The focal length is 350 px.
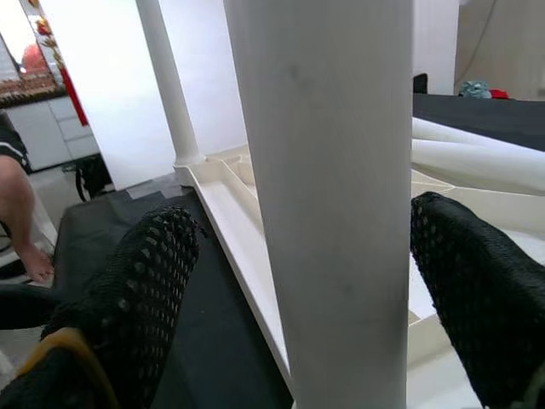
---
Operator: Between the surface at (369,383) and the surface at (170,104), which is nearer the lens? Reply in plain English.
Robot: the surface at (369,383)
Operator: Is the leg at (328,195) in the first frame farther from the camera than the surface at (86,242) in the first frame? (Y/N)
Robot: N.
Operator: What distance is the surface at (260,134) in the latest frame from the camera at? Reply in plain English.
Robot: 70 mm.
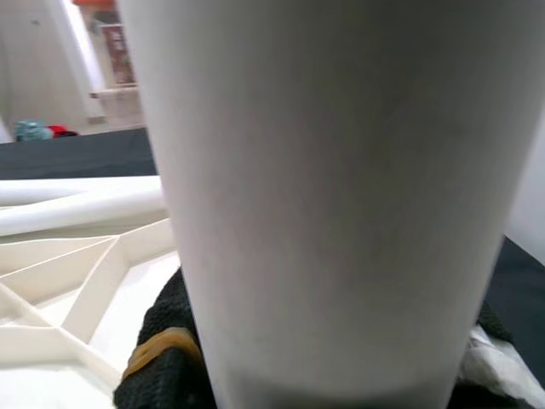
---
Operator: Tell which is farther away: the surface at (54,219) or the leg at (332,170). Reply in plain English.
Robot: Farther: the surface at (54,219)
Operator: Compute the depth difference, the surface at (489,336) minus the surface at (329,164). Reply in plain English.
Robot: by 23 mm
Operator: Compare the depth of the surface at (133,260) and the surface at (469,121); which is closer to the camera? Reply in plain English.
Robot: The surface at (469,121) is closer to the camera.
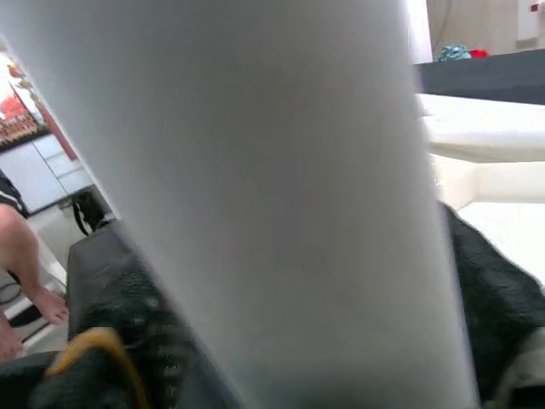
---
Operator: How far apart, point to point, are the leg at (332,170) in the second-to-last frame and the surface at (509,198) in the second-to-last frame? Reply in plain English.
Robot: They're about 31 mm apart.
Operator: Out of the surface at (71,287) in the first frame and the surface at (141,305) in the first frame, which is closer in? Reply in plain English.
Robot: Closer: the surface at (141,305) in the first frame
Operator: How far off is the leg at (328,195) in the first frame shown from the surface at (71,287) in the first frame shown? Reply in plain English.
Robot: That's roughly 334 mm.
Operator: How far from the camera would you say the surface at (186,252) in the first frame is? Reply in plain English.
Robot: I'd say 89 mm.
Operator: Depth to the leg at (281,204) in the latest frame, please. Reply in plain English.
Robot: Roughly 45 mm from the viewpoint.
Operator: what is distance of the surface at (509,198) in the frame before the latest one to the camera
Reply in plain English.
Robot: Its depth is about 52 mm.
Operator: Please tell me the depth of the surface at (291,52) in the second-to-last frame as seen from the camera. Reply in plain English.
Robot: It's 37 mm away.
